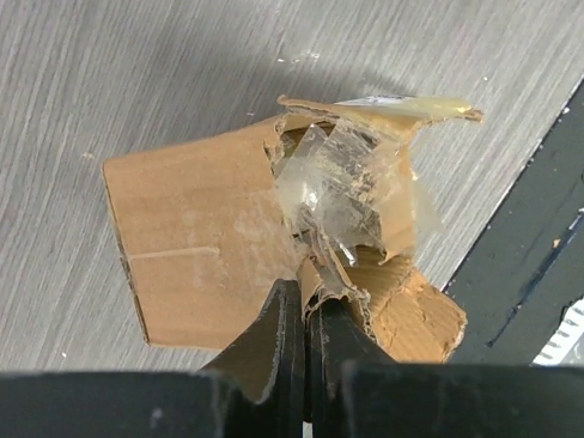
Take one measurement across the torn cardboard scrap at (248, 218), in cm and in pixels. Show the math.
Real span ≈ 13.4 cm
Edge pixels: (111, 210), (413, 228)
Apparent span = √((413 − 111)² + (228 − 210)²) = 303 px
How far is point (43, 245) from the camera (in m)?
0.28
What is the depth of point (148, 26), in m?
0.25
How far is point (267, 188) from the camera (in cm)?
14.4
